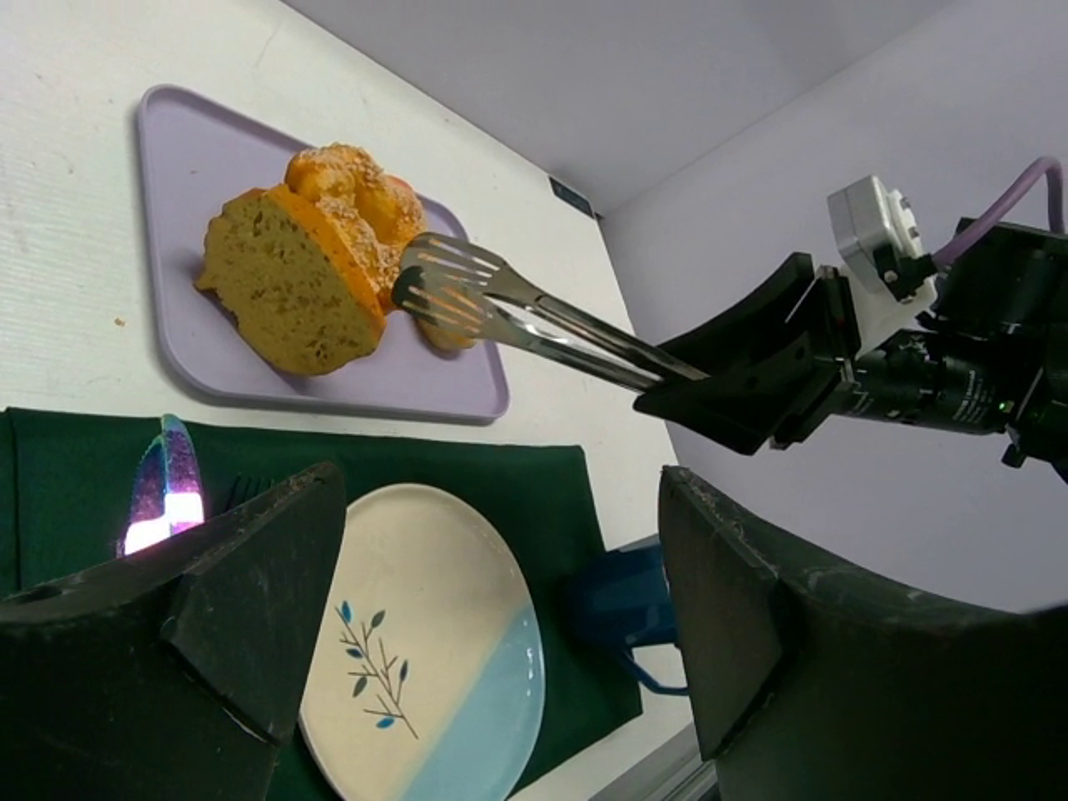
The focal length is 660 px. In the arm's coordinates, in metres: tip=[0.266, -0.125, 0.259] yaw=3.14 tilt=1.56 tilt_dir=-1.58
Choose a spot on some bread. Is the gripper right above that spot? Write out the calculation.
Bread: at (284, 271)
Where the gripper would land: (72, 673)
Offset right in the image ≈ 0.007 m
Offset up in the image ≈ 0.217 m
Image right, in the arm's axes = (cos(yaw), sin(yaw)) = (cos(3.14), sin(3.14)) = (-1.000, 0.002)
Image up, in the arm's axes = (-sin(yaw), cos(yaw)) = (-0.002, -1.000)
Move = offset right × image right + offset up × image up = 0.007 × (-1.000, 0.002) + 0.217 × (-0.002, -1.000) = (-0.007, -0.217) m
Goal = tip + move = (0.266, -0.125) + (-0.007, -0.217) = (0.259, -0.342) m
Length of the move = √((-0.007)² + (-0.217)²) = 0.217 m
Lined up (within 0.02 m)? 0.217 ≥ 0.02, so no
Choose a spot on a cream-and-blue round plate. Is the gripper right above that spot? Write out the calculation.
Cream-and-blue round plate: at (424, 693)
Where the gripper would land: (72, 673)
Offset right in the image ≈ 0.191 m
Offset up in the image ≈ 0.031 m, ignoring height (the point only appears below the landing spot because of the viewpoint)
Image right, in the arm's axes = (cos(yaw), sin(yaw)) = (cos(3.14), sin(3.14)) = (-1.000, 0.002)
Image up, in the arm's axes = (-sin(yaw), cos(yaw)) = (-0.002, -1.000)
Move = offset right × image right + offset up × image up = 0.191 × (-1.000, 0.002) + 0.031 × (-0.002, -1.000) = (-0.191, -0.031) m
Goal = tip + move = (0.266, -0.125) + (-0.191, -0.031) = (0.075, -0.156) m
Length of the move = √((-0.191)² + (-0.031)²) = 0.193 m
Lined up (within 0.02 m)? 0.193 ≥ 0.02, so no
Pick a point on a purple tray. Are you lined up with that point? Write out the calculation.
Purple tray: at (206, 154)
Where the gripper would land: (72, 673)
Offset right in the image ≈ -0.051 m, ignoring height (the point only appears right of the landing spot because of the viewpoint)
Offset up in the image ≈ 0.328 m
Image right, in the arm's axes = (cos(yaw), sin(yaw)) = (cos(3.14), sin(3.14)) = (-1.000, 0.002)
Image up, in the arm's axes = (-sin(yaw), cos(yaw)) = (-0.002, -1.000)
Move = offset right × image right + offset up × image up = -0.051 × (-1.000, 0.002) + 0.328 × (-0.002, -1.000) = (0.050, -0.328) m
Goal = tip + move = (0.266, -0.125) + (0.050, -0.328) = (0.316, -0.453) m
Length of the move = √(0.050² + (-0.328)²) = 0.332 m
Lined up (within 0.02 m)? 0.332 ≥ 0.02, so no
